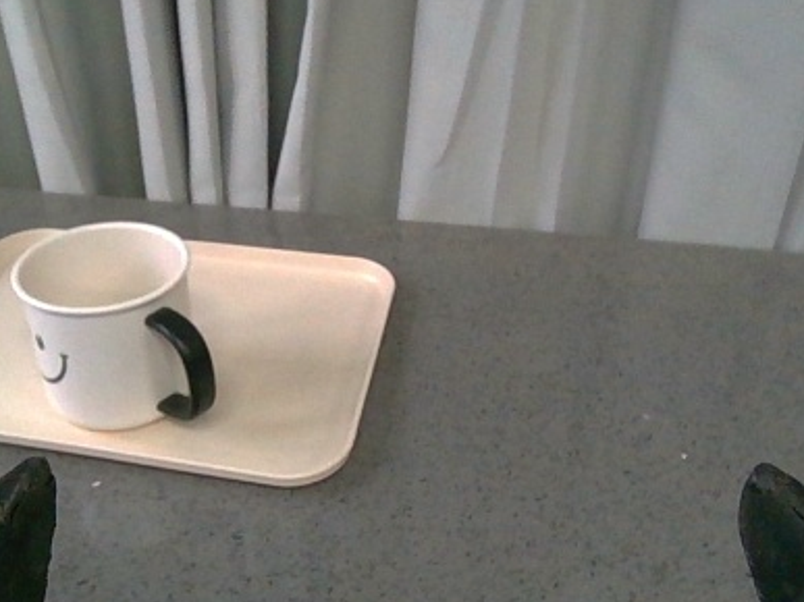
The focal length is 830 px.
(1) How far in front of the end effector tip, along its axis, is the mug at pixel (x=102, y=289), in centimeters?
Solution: About 35.4 cm.
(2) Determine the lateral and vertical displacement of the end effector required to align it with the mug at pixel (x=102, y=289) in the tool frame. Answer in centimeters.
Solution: Left by 14.5 cm, down by 17.1 cm.
